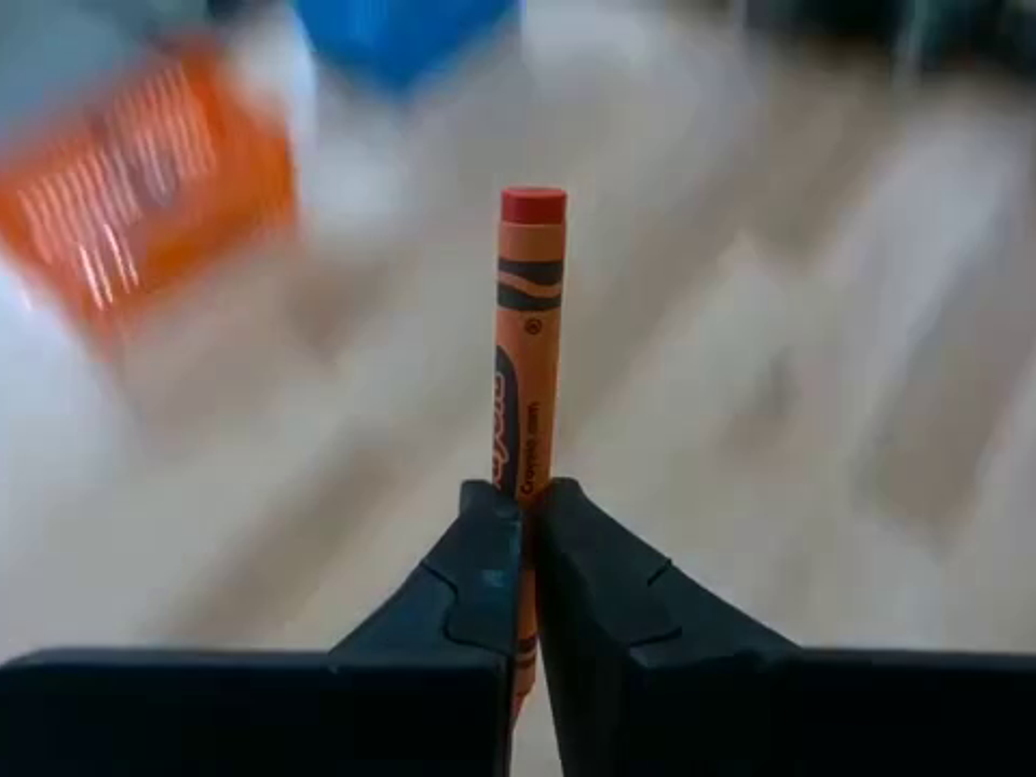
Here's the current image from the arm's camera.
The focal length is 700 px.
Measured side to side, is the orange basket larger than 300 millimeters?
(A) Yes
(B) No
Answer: (B) No
